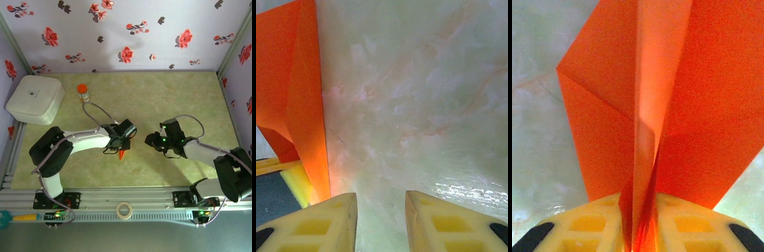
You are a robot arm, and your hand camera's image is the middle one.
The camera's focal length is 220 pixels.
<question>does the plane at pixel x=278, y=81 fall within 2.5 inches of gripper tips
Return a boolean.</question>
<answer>False</answer>
